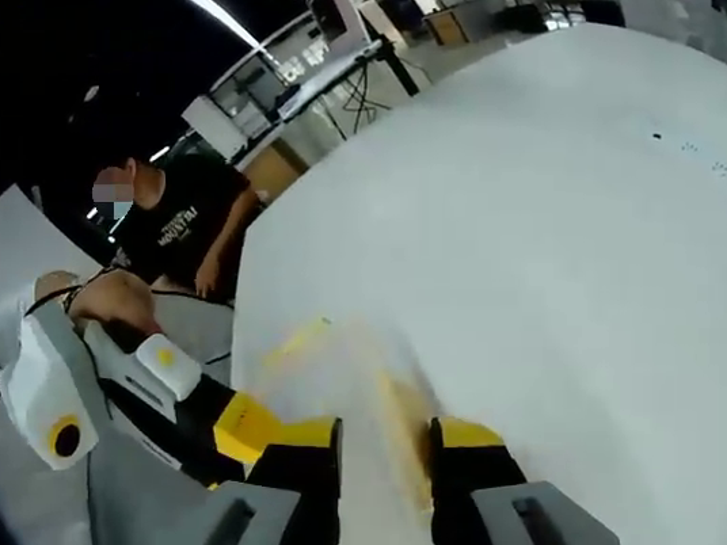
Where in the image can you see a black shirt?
(181, 223)

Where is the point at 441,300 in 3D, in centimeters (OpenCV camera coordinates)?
(6.2, 2.2, 22.3)

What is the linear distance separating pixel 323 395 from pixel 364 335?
66mm

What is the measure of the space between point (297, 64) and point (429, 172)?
174.67 inches

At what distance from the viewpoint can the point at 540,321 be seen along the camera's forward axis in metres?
0.164

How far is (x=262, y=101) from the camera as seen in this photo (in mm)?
3580

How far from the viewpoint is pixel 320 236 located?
399 millimetres

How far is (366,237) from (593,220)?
23.8 centimetres

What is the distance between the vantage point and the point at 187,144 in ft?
11.536

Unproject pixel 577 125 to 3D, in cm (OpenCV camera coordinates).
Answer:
(24.5, -18.2, 23.6)

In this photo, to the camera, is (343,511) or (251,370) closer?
(343,511)

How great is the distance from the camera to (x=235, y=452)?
0.306 ft

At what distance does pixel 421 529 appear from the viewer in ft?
0.410

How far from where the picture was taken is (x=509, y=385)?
154 mm

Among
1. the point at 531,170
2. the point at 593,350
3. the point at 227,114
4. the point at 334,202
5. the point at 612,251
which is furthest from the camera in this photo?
the point at 227,114

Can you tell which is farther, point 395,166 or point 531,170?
point 395,166

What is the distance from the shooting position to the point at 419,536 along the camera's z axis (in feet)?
0.401

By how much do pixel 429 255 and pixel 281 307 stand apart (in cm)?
20.3
